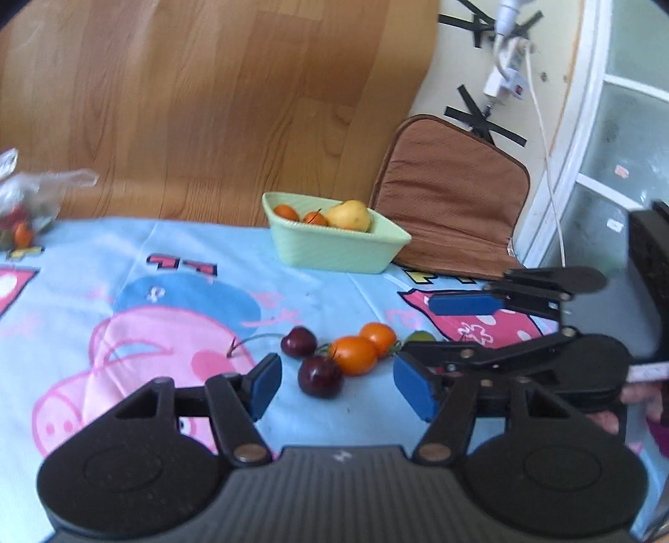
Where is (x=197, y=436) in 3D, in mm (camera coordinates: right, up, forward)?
(-81, -83, 145)

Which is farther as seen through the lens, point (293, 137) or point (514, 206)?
point (514, 206)

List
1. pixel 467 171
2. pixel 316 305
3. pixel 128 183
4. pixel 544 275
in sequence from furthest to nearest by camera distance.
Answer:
1. pixel 467 171
2. pixel 128 183
3. pixel 316 305
4. pixel 544 275

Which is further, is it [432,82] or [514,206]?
[514,206]

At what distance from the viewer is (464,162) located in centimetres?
50.1

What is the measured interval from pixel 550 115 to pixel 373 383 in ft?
2.36

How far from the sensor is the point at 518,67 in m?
0.39

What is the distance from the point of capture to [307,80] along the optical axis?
0.36 m

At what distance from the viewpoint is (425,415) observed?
0.11 m

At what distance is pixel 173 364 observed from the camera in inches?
7.16

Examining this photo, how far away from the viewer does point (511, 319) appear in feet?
1.18

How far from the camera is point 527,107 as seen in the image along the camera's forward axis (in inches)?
19.23

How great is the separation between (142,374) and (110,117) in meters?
0.38

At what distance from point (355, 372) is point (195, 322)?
12.8cm

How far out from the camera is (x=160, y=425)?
0.195 feet

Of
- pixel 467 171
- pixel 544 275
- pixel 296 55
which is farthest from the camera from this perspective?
pixel 467 171

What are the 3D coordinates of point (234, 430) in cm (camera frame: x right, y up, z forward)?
(-2.5, -3.4, 6.5)

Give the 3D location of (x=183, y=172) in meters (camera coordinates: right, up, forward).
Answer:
(-0.233, 0.168, 0.393)

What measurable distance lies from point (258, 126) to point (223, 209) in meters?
0.13

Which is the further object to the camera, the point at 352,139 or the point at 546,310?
the point at 352,139

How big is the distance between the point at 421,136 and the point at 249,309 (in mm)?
396

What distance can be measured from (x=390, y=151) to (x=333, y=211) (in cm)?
14.8

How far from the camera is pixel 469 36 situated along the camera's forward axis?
382 millimetres
